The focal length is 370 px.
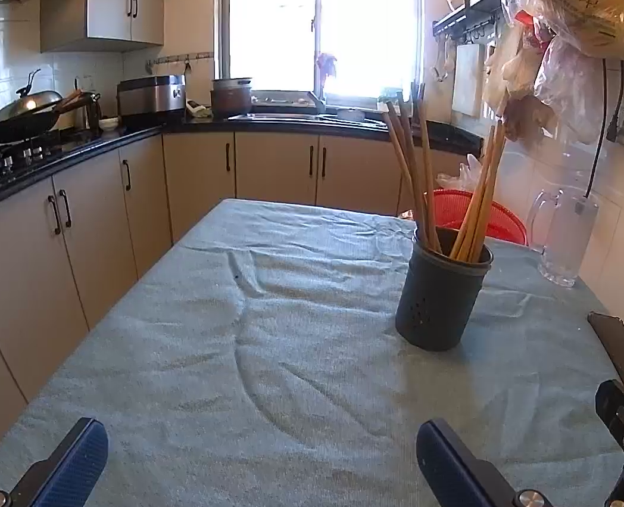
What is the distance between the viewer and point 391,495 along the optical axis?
19.9 centimetres

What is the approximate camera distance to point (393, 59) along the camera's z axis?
1.874 m

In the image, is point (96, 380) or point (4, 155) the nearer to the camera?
point (96, 380)

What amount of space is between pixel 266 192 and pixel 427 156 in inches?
54.38

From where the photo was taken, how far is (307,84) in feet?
6.605

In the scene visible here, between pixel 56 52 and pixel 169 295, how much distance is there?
1.783 m

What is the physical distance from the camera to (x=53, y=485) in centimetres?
5.7

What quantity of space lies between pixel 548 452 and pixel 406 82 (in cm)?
207.1

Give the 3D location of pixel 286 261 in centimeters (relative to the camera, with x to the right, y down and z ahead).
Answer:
(-3.3, 1.0, 48.2)

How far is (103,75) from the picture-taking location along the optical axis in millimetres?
1730

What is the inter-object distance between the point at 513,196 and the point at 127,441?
128.2 centimetres

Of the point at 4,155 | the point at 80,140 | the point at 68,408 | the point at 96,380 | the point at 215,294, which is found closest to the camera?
the point at 68,408

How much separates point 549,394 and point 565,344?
11.9 centimetres

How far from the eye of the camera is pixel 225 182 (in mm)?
1647

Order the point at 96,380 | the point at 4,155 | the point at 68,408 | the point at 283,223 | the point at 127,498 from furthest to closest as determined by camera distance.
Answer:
the point at 4,155
the point at 283,223
the point at 96,380
the point at 68,408
the point at 127,498

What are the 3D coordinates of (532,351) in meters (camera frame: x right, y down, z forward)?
(0.261, 0.100, 0.360)

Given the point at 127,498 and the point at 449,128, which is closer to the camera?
the point at 127,498

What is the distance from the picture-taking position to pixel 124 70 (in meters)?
1.915

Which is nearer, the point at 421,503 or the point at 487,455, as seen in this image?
the point at 421,503

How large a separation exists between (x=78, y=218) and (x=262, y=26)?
5.206ft

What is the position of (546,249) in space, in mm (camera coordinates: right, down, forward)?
(415, -26, 554)

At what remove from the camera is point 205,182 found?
165.7 centimetres

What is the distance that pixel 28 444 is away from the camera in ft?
0.600
